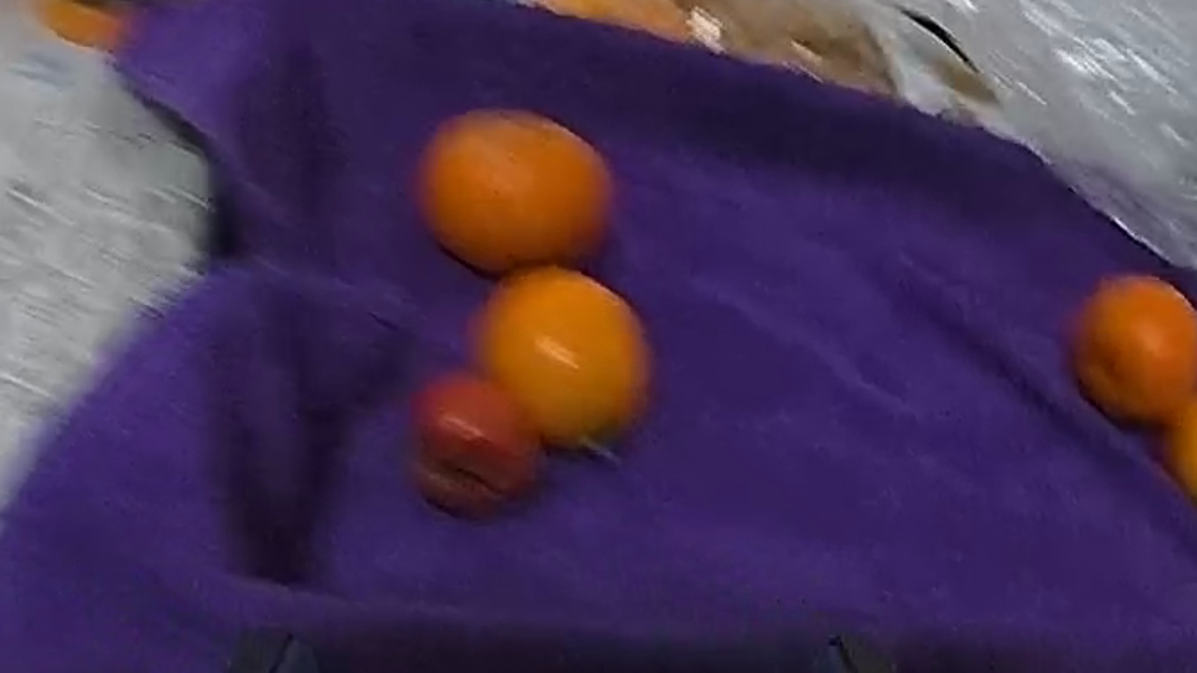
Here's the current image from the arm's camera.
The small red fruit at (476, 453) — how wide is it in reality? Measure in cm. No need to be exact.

2 centimetres

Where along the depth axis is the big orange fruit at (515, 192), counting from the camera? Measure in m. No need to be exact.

0.24 metres

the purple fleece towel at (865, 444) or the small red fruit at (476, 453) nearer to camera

the small red fruit

